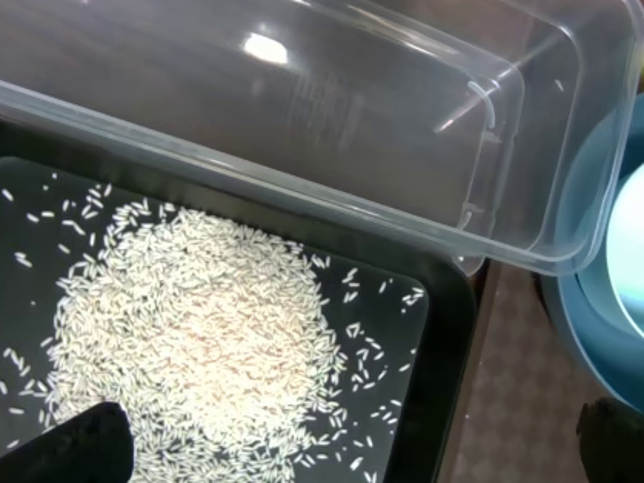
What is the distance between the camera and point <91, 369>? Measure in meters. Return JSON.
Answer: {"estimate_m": 0.259}
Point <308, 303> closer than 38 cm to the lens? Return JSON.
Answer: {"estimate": true}
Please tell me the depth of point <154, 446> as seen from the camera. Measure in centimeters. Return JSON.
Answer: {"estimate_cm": 26.1}
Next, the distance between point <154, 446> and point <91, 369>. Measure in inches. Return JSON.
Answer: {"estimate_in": 2.0}
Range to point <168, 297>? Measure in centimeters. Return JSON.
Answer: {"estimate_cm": 26.7}
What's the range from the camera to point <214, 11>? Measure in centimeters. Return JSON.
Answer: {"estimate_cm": 28.4}
